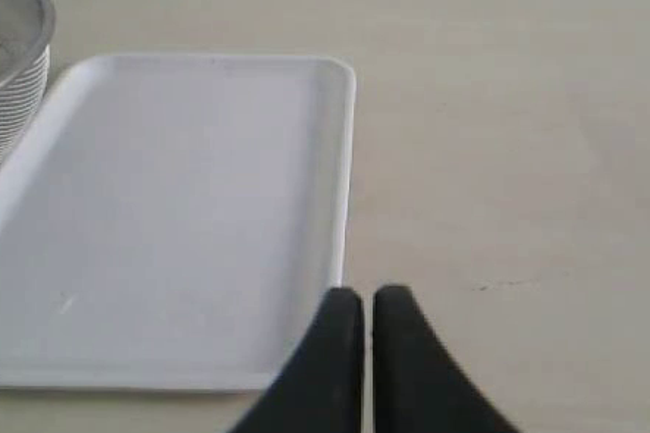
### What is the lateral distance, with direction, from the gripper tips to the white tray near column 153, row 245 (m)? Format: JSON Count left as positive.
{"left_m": 0.107}

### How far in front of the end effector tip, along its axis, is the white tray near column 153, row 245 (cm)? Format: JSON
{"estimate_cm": 22.0}

